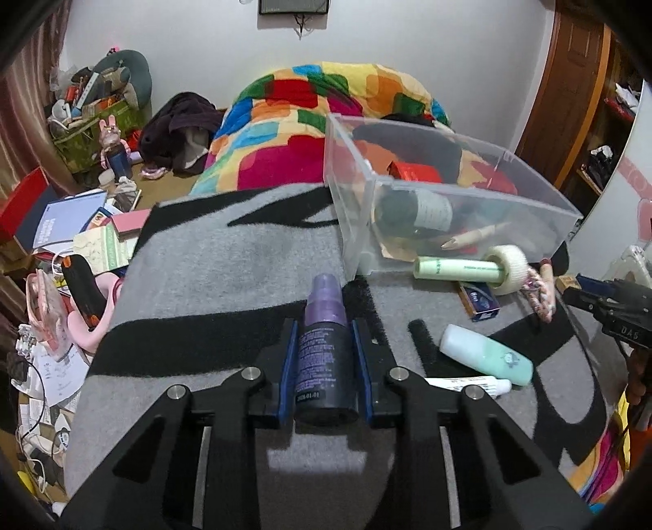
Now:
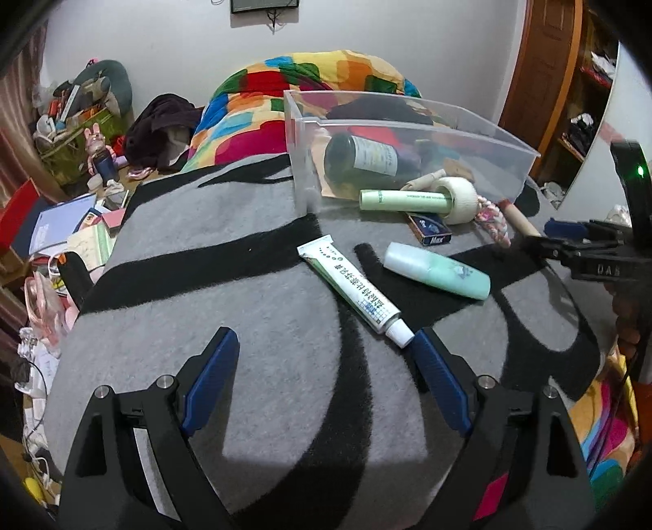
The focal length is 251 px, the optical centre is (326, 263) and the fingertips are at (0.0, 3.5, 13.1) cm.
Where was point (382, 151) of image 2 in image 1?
[441, 205]
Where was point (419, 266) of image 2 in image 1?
[475, 354]
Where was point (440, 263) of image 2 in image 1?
[494, 351]
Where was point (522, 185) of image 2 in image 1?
[560, 244]
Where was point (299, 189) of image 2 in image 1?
[348, 244]
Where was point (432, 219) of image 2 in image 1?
[482, 291]
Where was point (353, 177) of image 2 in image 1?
[408, 233]
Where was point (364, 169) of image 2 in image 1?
[422, 227]
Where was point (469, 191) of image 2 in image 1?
[522, 264]
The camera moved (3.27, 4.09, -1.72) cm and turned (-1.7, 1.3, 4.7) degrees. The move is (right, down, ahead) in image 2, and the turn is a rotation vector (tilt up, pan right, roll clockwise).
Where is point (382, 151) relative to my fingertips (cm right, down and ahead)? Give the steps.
In image 1: (441, 205)
Lens distortion: too large to triangulate
Estimated depth ≈ 16.3 cm
Right of the camera ≈ 4.0 cm
Down from the camera ≈ -8.0 cm
From the fingertips = (right, down, depth) - fingertips = (4.0, -8.0, 16.3) - (0.0, 3.5, 13.1) = (4.0, -11.5, 3.2) cm
Between the fingers? no
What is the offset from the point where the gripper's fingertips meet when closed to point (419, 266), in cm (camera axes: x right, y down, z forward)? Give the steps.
In image 1: (475, 354)
Lens distortion: too large to triangulate
Estimated depth ≈ 14.1 cm
Right of the camera ≈ 5.5 cm
Down from the camera ≈ 0.2 cm
From the fingertips = (right, down, depth) - fingertips = (5.5, 0.2, 14.1) - (0.0, 3.5, 13.1) = (5.5, -3.3, 1.0) cm
Between the fingers? no
